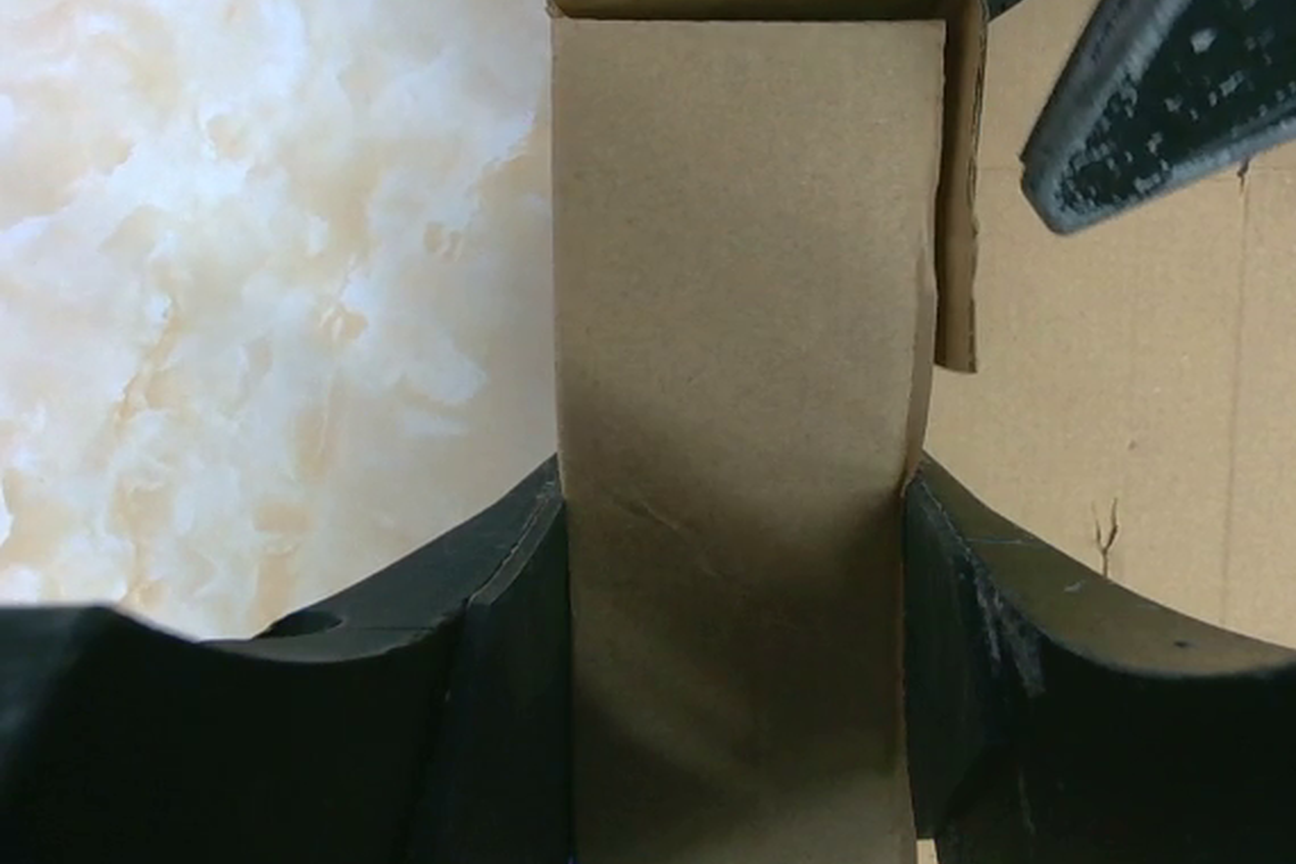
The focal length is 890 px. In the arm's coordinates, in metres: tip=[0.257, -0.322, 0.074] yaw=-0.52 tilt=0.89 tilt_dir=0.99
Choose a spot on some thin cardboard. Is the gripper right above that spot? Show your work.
Thin cardboard: at (751, 167)
Spot straight below the gripper: (744, 459)
Gap right in the image ≈ -0.001 m
Gap up in the image ≈ 0.040 m
Image right, in the arm's axes = (cos(yaw), sin(yaw)) = (cos(-0.52), sin(-0.52)) = (0.868, -0.497)
Image up, in the arm's axes = (-sin(yaw), cos(yaw)) = (0.497, 0.868)
Move = gap right × image right + gap up × image up = -0.001 × (0.868, -0.497) + 0.040 × (0.497, 0.868) = (0.019, 0.035) m
Target = tip + move = (0.257, -0.322) + (0.019, 0.035) = (0.276, -0.287) m
Length of the move = √(0.019² + 0.035²) = 0.040 m
Lined up (within 0.02 m)? 0.040 ≥ 0.02, so no
